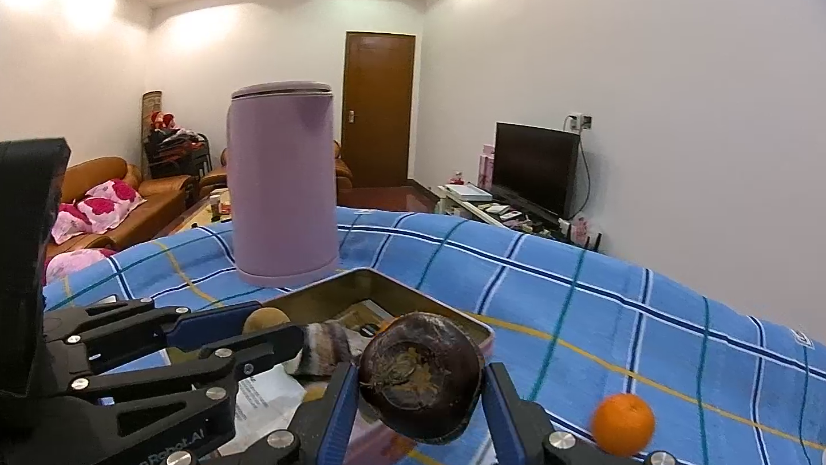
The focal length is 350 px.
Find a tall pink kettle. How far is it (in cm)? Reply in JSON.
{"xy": [278, 125], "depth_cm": 31.5}
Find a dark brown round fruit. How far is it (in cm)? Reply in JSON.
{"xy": [421, 371], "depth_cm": 11.1}
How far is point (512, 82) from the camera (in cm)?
210.5
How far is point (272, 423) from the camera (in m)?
0.208
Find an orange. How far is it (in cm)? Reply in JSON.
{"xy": [621, 420], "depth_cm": 18.9}
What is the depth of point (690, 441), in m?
0.189
